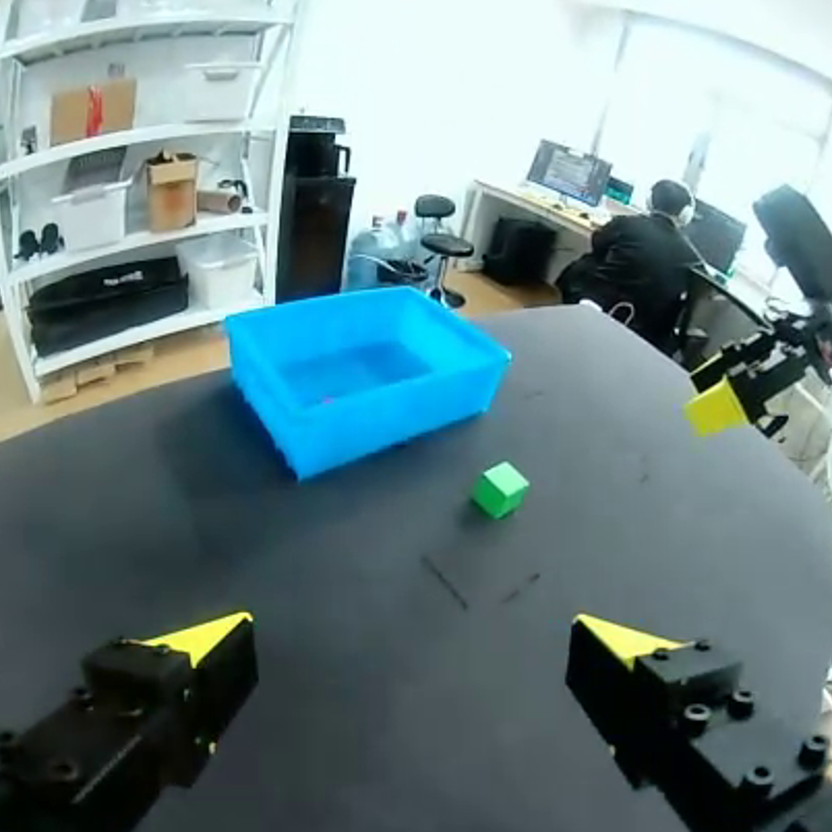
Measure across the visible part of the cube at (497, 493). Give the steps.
Physical size: about 4.4 cm
Endpoints: (480, 511), (518, 473)
Size in pixels = sqrt((518 - 480)^2 + (511 - 473)^2) = 54 px
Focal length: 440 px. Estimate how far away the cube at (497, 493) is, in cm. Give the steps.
Distance = focal length * physical size / size in pixels = 440 * 4.4 / 54 = 35.9 cm
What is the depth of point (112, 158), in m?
1.009
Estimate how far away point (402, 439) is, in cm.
39.0
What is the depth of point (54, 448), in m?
0.304
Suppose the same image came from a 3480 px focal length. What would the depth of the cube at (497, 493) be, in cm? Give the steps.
Distance = focal length * physical size / size in pixels = 3480 * 4.4 / 54 = 283.6 cm
